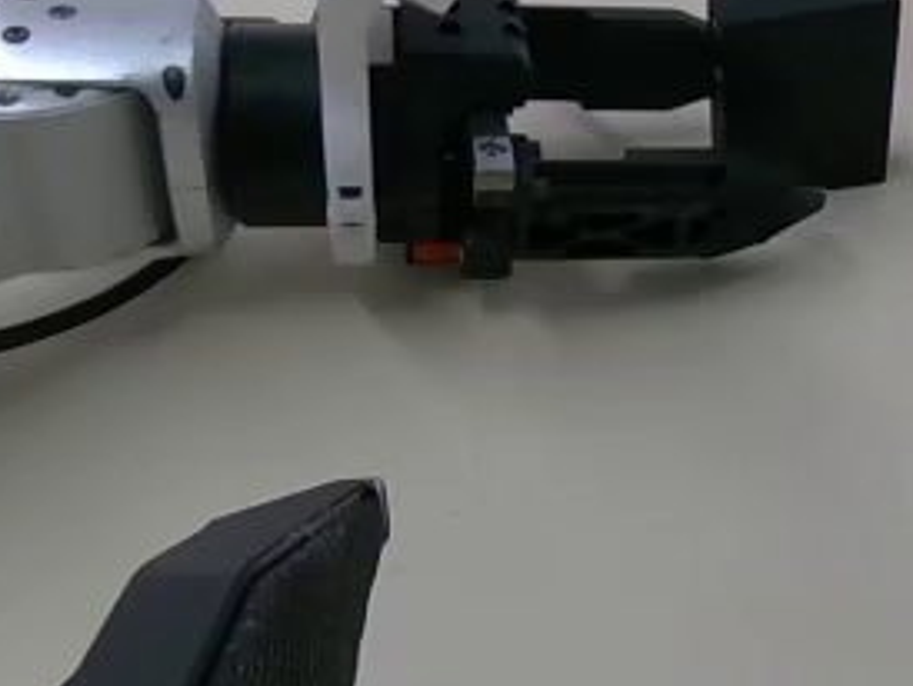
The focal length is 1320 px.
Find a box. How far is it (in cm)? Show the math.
Pixel: (808, 68)
Edge pixels: (718, 76), (894, 76)
Size in pixels = 894 - 718 = 176 px
Physical size: about 4.5 cm
Depth = focal length * physical size / size in pixels = 1320 * 4.5 / 176 = 33.8 cm
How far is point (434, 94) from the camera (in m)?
0.290
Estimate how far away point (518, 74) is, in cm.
29.5
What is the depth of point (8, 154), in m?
0.271
